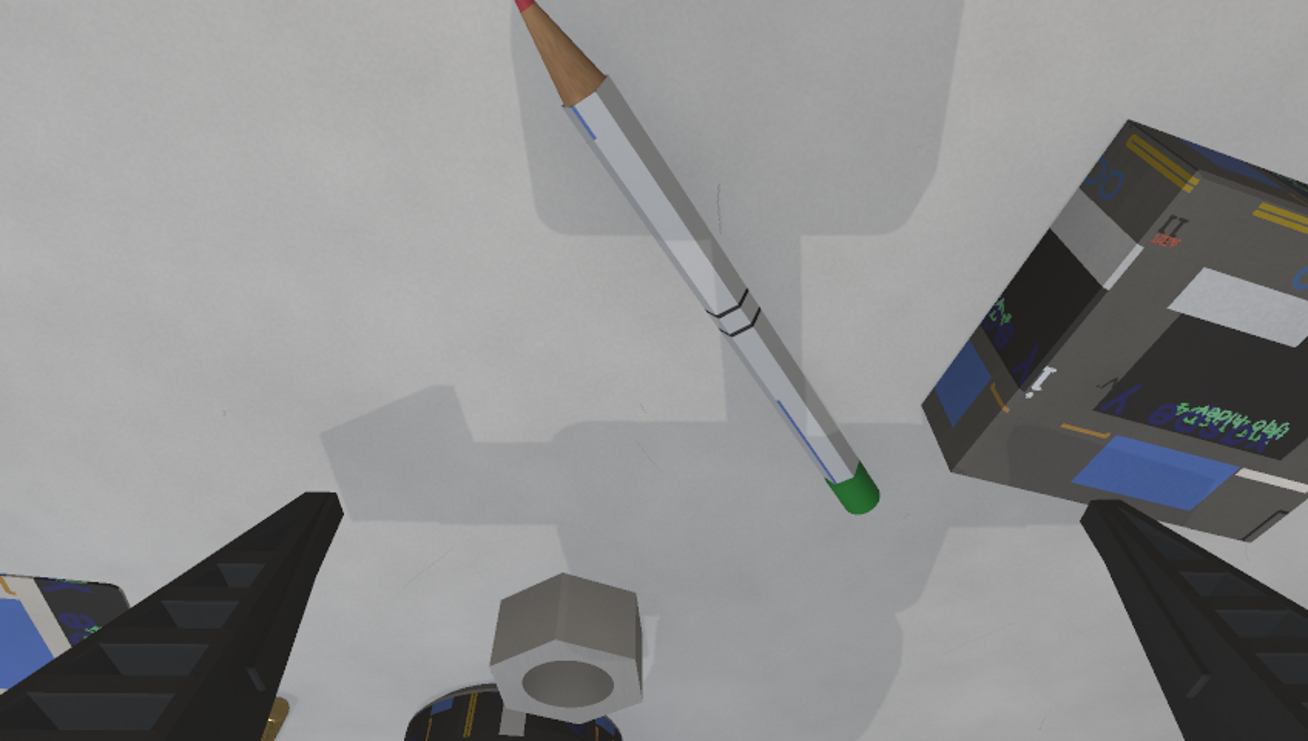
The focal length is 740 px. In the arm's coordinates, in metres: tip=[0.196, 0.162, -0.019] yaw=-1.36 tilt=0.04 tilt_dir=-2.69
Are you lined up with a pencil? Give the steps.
Pencil: pixel (696, 253)
Where the gripper would land: (695, 307)
Offset right in the image ≈ -0.001 m
Offset up in the image ≈ 0.018 m
Image right, in the arm's axes = (cos(yaw), sin(yaw)) = (cos(-1.36), sin(-1.36)) = (0.209, -0.978)
Image up, in the arm's axes = (-sin(yaw), cos(yaw)) = (0.978, 0.209)
Move = offset right * image right + offset up * image up = -0.001 * (0.209, -0.978) + 0.018 * (0.978, 0.209) = (0.017, 0.005) m
Goal = tip + move = (0.196, 0.162) + (0.017, 0.005) = (0.213, 0.167) m
Length of the move = sqrt(0.017^2 + 0.005^2) = 0.018 m
Lined up (within 0.02 m)? 0.018 < 0.02, so yes
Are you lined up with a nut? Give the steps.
Nut: pixel (569, 633)
Where the gripper would land: (695, 307)
Offset right in the image ≈ -0.029 m
Offset up in the image ≈ -0.088 m
Image right, in the arm's axes = (cos(yaw), sin(yaw)) = (cos(-1.36), sin(-1.36)) = (0.209, -0.978)
Image up, in the arm's axes = (-sin(yaw), cos(yaw)) = (0.978, 0.209)
Move = offset right * image right + offset up * image up = -0.029 * (0.209, -0.978) + (-0.088) * (0.978, 0.209) = (-0.092, 0.010) m
Goal = tip + move = (0.196, 0.162) + (-0.092, 0.010) = (0.104, 0.172) m
Length of the move = sqrt((-0.092)^2 + 0.010^2) = 0.093 m
Lined up (within 0.02 m)? 0.093 >= 0.02, so no
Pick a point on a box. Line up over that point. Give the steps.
Box: pixel (1148, 346)
Where the gripper would land: (695, 307)
Offset right in the image ≈ 0.076 m
Offset up in the image ≈ 0.007 m (measured in the arm's xy plane; from this camera angle, the point appears below the landing spot)
Image right, in the arm's axes = (cos(yaw), sin(yaw)) = (cos(-1.36), sin(-1.36)) = (0.209, -0.978)
Image up, in the arm's axes = (-sin(yaw), cos(yaw)) = (0.978, 0.209)
Move = offset right * image right + offset up * image up = 0.076 * (0.209, -0.978) + 0.007 * (0.978, 0.209) = (0.023, -0.073) m
Goal = tip + move = (0.196, 0.162) + (0.023, -0.073) = (0.219, 0.089) m
Length of the move = sqrt(0.023^2 + (-0.073)^2) = 0.077 m
Lined up to begin with (within 0.02 m)? 0.077 >= 0.02, so no
